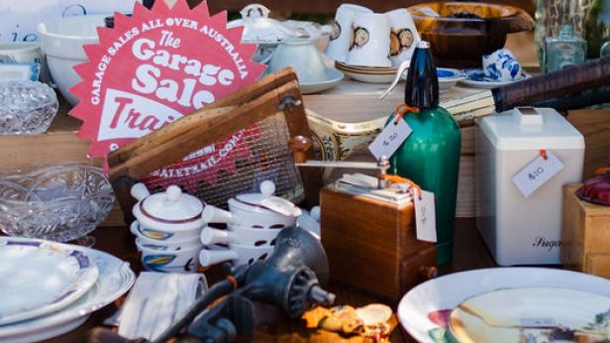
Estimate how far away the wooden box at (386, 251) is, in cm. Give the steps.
Edge pixels: (322, 246), (435, 246)
Physical size ~ 14.5 cm
Size in the image = 435 - 322 = 113 px
Focal length ~ 1060 px
Depth = focal length * physical size / size in the image = 1060 * 14.5 / 113 = 136.0 cm
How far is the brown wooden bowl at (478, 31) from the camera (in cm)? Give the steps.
Edge pixels: (416, 29), (533, 29)
Physical size ~ 21.9 cm
Size in the image = 533 - 416 = 117 px
Depth = focal length * physical size / size in the image = 1060 * 21.9 / 117 = 198.4 cm
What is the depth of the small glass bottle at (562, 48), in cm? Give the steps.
Edge pixels: (562, 24), (561, 69)
Physical size ~ 7.6 cm
Size in the image = sqrt((562 - 561)**2 + (69 - 24)**2) = 45 px
Depth = focal length * physical size / size in the image = 1060 * 7.6 / 45 = 179.0 cm
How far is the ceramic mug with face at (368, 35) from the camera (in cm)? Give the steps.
Edge pixels: (367, 10), (367, 67)
Physical size ~ 9.6 cm
Size in the image = 67 - 10 = 57 px
Depth = focal length * physical size / size in the image = 1060 * 9.6 / 57 = 178.5 cm
